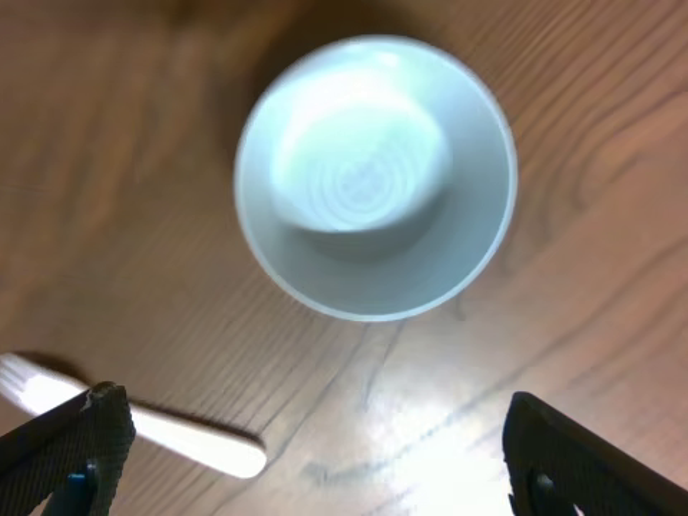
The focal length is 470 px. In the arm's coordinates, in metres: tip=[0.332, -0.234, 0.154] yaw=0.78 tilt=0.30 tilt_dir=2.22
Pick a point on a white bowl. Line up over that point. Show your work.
White bowl: pixel (377, 152)
Going straight down, the gripper lands at: (301, 300)
Offset right in the picture ≈ 0.039 m
Offset up in the picture ≈ 0.068 m
Picture right, in the arm's axes = (cos(yaw), sin(yaw)) = (cos(0.78), sin(0.78)) = (0.711, 0.703)
Picture up, in the arm's axes = (-sin(yaw), cos(yaw)) = (-0.703, 0.711)
Move = offset right × picture right + offset up × picture up = 0.039 × (0.711, 0.703) + 0.068 × (-0.703, 0.711) = (-0.020, 0.076) m
Goal = tip + move = (0.332, -0.234) + (-0.020, 0.076) = (0.312, -0.158) m
Distance to move = √((-0.020)² + 0.076²) = 0.079 m
Lined up before the move (within 0.02 m)? 0.079 ≥ 0.02, so no
